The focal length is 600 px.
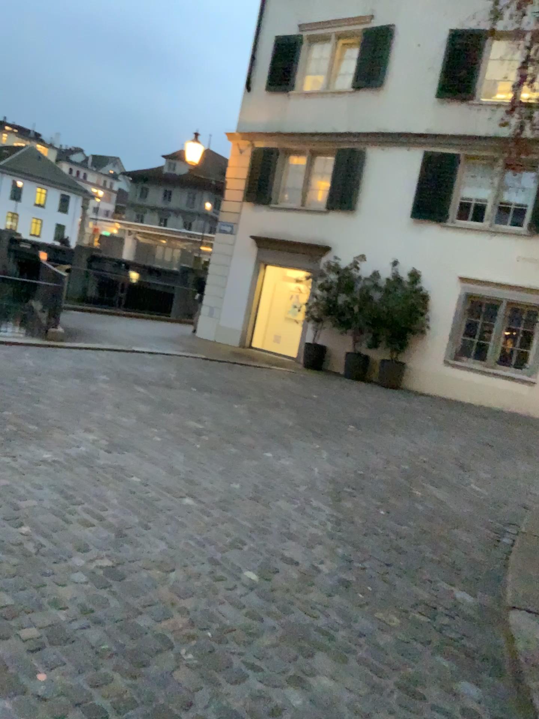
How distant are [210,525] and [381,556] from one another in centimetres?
101

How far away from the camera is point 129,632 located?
88.2 inches

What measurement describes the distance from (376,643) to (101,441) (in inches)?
120

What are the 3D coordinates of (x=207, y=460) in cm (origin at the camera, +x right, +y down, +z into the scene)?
(-49, 87, 482)

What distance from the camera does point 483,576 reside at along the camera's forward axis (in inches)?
139

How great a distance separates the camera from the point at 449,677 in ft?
7.59

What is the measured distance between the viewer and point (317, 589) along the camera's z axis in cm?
287

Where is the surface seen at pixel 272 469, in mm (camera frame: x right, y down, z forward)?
(31, 962, 4922)

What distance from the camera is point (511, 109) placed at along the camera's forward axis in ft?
10.7

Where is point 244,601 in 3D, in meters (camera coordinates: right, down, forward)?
(-0.11, 1.09, 2.62)

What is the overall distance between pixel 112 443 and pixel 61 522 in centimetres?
173

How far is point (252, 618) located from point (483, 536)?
2.42 meters

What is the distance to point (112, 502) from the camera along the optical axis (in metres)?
3.52

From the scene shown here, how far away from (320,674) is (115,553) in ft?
3.83

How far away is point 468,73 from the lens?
3.17 metres

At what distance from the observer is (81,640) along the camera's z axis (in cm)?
214

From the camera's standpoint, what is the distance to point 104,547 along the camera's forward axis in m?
2.91
